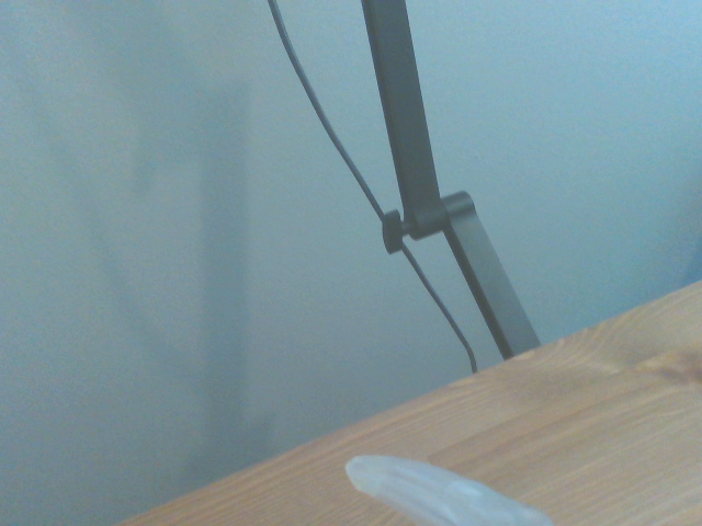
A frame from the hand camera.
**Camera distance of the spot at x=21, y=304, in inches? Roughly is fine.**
26 in

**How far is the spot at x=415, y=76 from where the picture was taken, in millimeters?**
542 mm

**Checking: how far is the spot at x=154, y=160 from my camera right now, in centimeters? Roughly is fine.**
66 cm

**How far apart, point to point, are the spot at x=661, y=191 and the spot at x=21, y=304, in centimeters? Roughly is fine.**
89 cm

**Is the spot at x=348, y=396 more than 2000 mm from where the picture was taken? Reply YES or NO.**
NO

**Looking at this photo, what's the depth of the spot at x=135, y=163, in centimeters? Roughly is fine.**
65 cm

